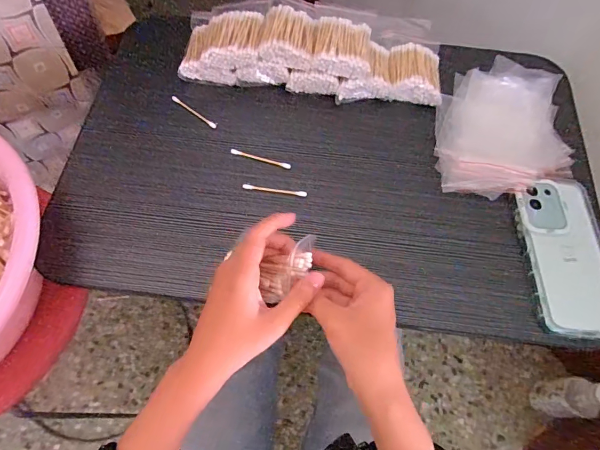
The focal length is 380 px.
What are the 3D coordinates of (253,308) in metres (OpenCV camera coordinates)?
(-0.037, 0.066, 0.295)

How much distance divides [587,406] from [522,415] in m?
0.138

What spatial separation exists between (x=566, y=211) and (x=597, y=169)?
31.0cm

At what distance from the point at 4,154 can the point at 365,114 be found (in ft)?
1.290

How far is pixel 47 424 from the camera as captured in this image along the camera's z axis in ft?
2.404

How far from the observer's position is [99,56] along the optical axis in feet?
1.927

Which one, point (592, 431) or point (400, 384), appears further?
point (592, 431)

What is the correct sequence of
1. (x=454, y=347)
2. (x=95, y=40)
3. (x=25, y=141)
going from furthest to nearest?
(x=454, y=347) > (x=25, y=141) > (x=95, y=40)

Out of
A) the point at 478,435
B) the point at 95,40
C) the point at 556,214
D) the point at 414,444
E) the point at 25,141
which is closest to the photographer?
the point at 414,444

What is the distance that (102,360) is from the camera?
31.07 inches

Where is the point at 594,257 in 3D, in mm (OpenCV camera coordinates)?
(290, 33, 380)

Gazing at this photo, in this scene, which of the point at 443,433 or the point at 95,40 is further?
the point at 443,433

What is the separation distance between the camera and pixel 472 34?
71.7 cm

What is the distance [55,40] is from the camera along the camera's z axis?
20.70 inches

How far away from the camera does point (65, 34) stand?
20.98 inches

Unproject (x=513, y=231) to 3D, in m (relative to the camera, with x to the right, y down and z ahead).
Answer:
(0.222, 0.008, 0.401)

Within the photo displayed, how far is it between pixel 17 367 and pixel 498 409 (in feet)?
2.723

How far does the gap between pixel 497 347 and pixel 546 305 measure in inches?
20.80

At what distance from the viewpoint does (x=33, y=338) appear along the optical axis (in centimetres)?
39.6

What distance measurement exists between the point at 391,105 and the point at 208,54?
22.7 centimetres

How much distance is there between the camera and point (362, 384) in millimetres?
274

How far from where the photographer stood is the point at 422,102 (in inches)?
18.43

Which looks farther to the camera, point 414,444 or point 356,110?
point 356,110
